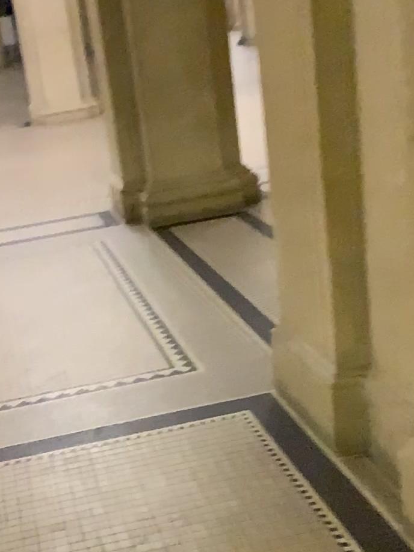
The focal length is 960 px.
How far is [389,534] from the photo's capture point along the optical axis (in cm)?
256

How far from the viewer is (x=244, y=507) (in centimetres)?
281

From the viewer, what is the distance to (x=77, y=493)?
9.83 feet

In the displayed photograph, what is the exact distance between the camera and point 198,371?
3.90m

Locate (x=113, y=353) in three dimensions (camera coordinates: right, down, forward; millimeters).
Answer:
(-414, 345, 4207)

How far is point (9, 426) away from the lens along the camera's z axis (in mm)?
3573

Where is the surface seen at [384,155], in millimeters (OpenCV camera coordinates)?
(466, -316, 2591)

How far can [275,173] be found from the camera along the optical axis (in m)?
3.09

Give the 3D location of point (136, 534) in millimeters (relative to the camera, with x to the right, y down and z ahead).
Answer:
(-204, 746, 2714)

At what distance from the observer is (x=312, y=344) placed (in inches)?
127

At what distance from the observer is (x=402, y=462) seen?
2649 mm

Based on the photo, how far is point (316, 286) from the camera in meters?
3.15
